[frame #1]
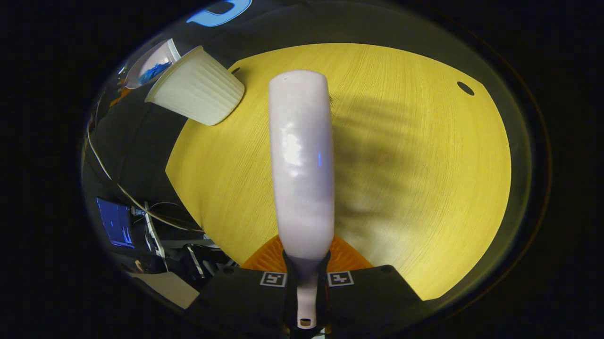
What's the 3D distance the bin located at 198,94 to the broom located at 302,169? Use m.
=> 0.337
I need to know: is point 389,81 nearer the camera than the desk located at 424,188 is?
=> No.
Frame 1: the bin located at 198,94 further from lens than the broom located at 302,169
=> Yes.
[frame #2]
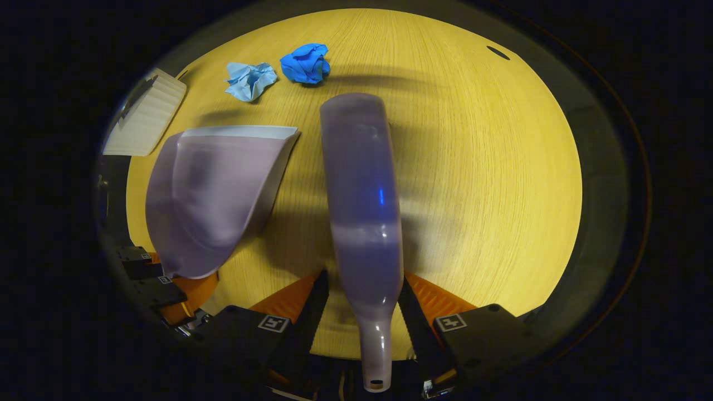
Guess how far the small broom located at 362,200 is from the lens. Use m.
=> 0.094
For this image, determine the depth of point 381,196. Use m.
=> 0.095
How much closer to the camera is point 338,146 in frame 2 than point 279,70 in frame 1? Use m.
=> 0.227
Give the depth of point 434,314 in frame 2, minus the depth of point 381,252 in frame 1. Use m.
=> -0.091
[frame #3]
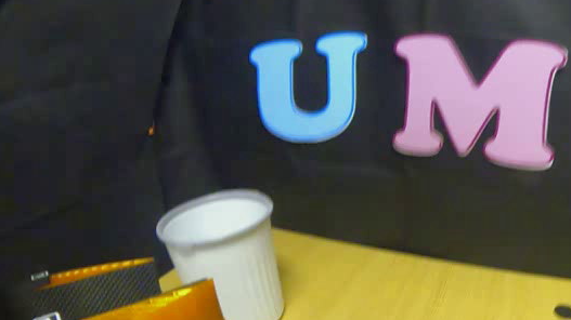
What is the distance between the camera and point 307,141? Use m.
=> 0.824
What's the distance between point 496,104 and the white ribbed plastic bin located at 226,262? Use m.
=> 0.562
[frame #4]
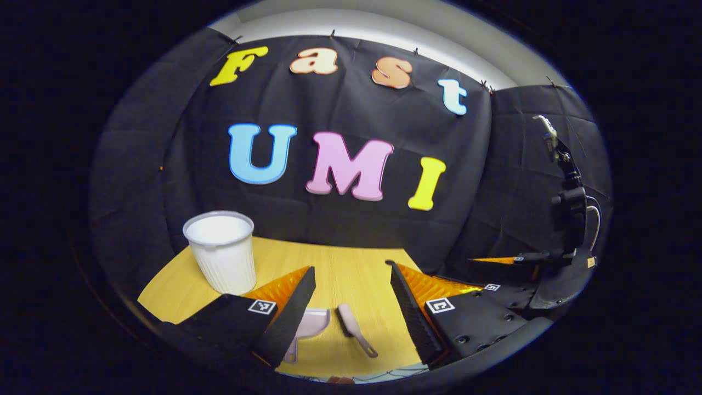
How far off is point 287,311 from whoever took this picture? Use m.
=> 0.073
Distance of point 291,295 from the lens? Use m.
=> 0.086
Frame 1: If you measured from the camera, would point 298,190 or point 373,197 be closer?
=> point 298,190
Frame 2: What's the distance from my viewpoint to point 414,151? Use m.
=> 0.126
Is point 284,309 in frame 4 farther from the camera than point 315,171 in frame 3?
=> No.
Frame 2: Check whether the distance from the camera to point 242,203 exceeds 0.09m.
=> Yes.
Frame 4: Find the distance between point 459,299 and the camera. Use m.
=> 0.062
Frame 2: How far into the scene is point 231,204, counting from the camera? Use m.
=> 0.124
